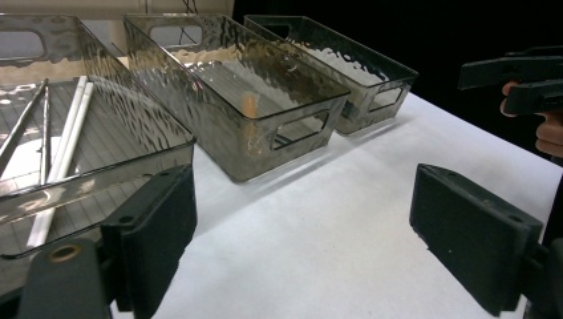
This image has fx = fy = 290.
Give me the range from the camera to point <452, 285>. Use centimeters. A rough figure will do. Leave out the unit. 25
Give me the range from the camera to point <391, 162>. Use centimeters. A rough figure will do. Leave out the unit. 38
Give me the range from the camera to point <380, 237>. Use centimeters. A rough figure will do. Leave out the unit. 27
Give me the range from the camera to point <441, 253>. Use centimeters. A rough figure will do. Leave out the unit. 9
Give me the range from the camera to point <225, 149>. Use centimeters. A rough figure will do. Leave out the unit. 28
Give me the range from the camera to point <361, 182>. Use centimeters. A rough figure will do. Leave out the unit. 33
